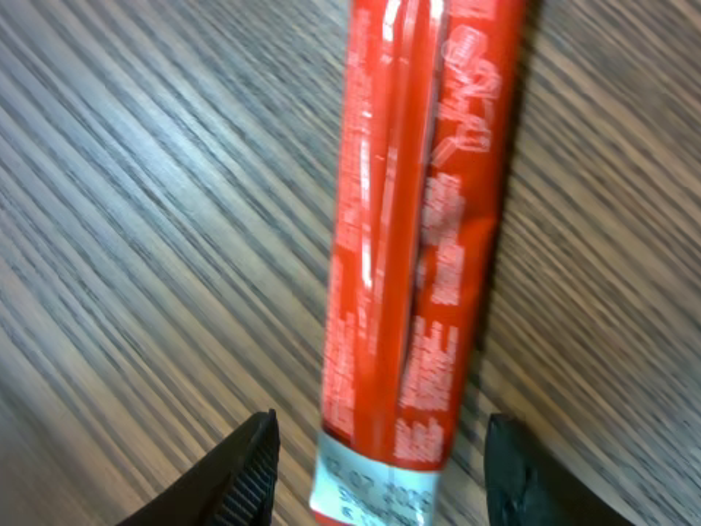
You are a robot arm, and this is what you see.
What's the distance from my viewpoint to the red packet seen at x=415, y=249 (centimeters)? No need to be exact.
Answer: 8 cm.
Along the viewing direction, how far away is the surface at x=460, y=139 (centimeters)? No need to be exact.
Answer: 8 cm.
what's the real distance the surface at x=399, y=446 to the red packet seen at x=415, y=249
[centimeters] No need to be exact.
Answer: 4 cm.
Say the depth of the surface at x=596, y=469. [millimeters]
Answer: 87 mm.
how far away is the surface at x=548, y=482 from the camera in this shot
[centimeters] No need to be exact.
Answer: 6 cm.
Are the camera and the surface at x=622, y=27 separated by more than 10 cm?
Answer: No.
